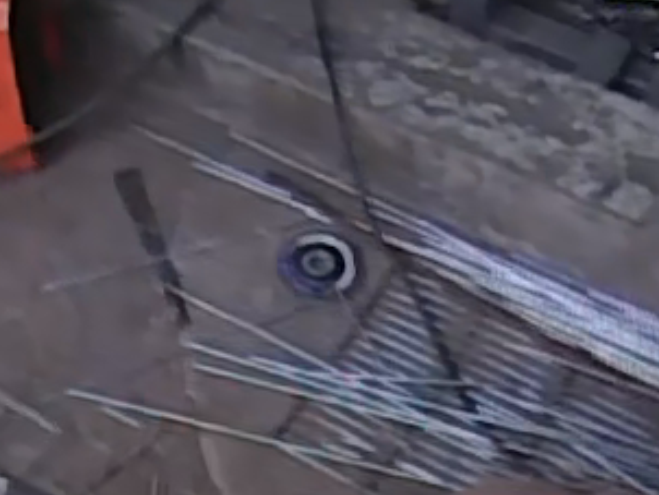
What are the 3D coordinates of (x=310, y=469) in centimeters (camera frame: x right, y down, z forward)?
(-1.5, 18.3, 108.9)

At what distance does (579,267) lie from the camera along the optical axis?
119.0 cm

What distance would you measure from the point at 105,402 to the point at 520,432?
13.82 inches

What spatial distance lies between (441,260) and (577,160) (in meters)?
0.15

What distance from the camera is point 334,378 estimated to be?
1146mm

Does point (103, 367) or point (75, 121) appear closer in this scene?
point (103, 367)

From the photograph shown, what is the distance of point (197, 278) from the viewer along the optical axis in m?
1.20

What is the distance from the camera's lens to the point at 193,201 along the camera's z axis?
49.66 inches

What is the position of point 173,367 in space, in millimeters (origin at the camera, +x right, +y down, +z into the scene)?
(-136, 104, 1150)

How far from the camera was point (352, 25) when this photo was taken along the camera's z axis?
1.27 meters

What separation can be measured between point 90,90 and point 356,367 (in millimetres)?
400

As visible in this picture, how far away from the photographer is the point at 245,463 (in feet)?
3.58

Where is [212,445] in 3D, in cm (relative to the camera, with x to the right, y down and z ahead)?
(-9.7, 16.5, 110.3)

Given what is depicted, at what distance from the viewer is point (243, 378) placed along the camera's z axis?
3.739 feet

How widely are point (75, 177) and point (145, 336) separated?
0.19m

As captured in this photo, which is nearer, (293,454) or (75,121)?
(293,454)

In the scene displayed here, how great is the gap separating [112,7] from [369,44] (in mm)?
247

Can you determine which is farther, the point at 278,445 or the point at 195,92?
the point at 195,92

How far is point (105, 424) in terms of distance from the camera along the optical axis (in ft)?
3.64

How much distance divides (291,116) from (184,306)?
200mm

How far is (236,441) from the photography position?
110.4 centimetres
